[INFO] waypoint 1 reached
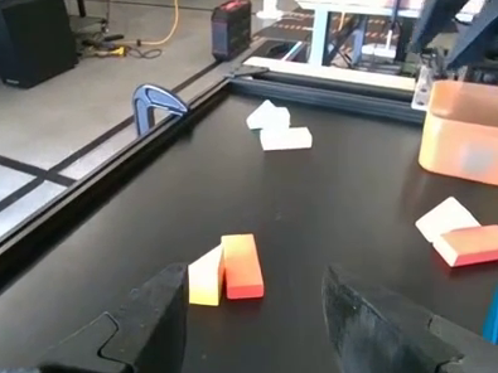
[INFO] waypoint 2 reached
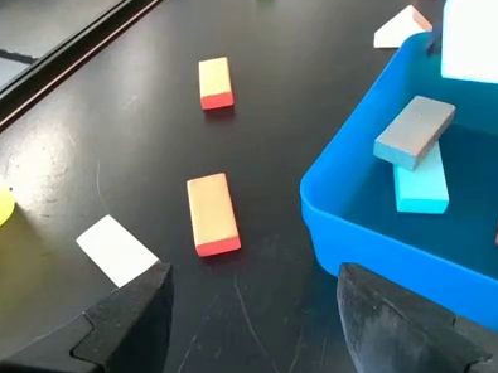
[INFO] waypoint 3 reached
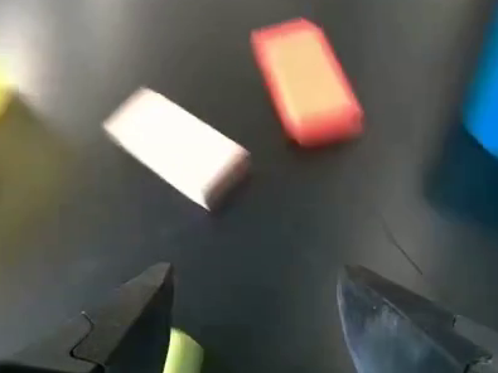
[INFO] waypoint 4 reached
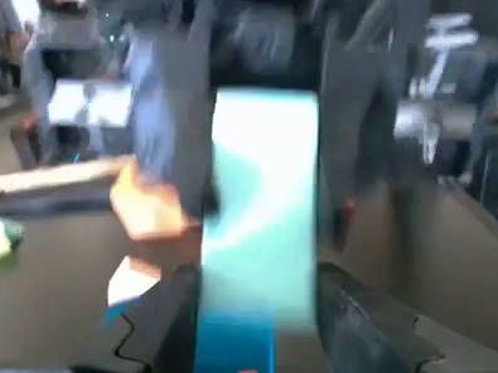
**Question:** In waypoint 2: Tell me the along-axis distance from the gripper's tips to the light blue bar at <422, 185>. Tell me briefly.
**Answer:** About 6.0 inches.

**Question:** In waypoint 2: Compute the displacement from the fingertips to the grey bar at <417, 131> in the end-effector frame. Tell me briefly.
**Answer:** It's 4.6 inches right, 0.6 inches up and 6.9 inches forward.

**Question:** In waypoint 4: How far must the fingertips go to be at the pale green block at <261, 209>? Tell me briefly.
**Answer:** Something like 0.8 inches.

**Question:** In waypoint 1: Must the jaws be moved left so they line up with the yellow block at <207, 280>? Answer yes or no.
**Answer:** Yes

